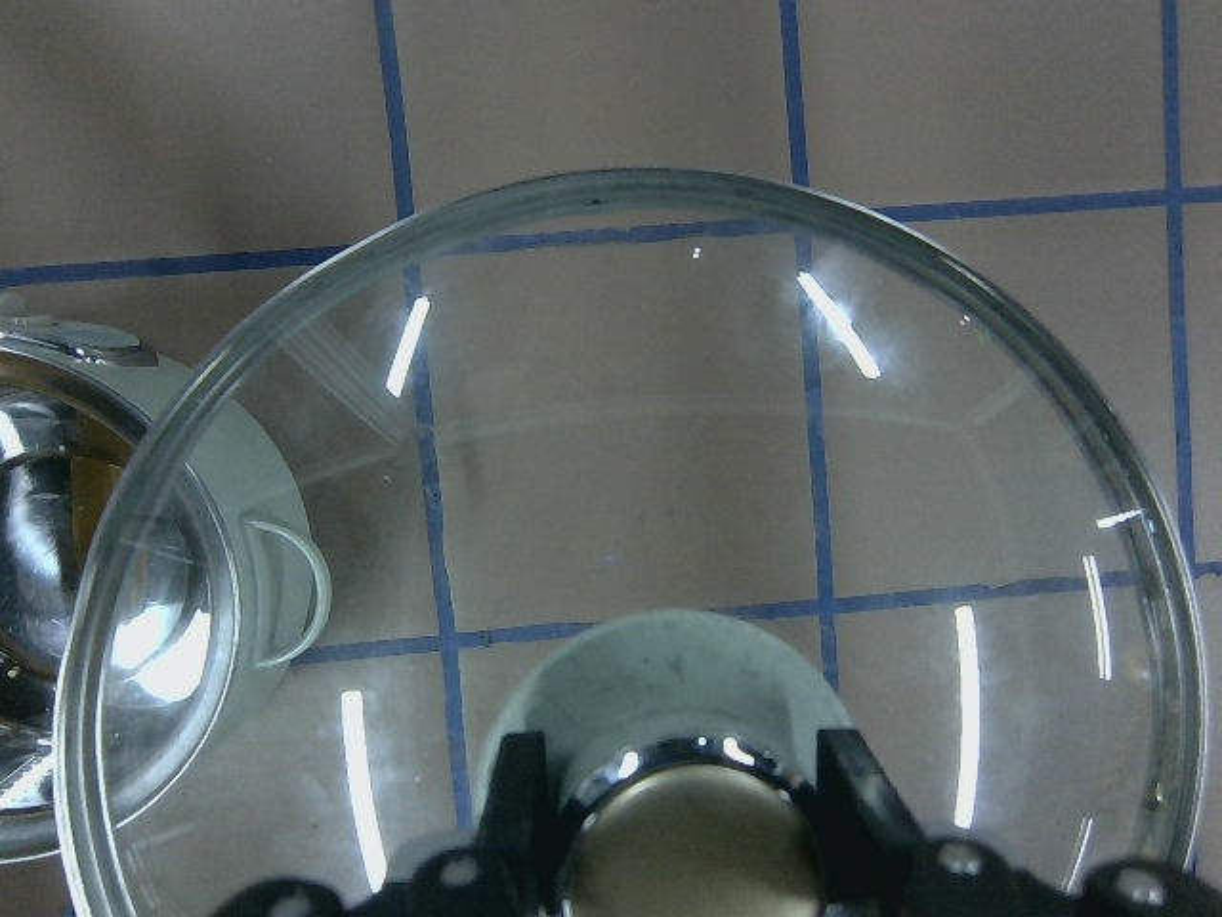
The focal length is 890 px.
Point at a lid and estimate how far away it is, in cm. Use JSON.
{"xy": [569, 402], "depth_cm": 53.7}
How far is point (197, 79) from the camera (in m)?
0.508
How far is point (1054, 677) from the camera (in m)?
0.547
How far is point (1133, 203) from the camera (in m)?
0.545
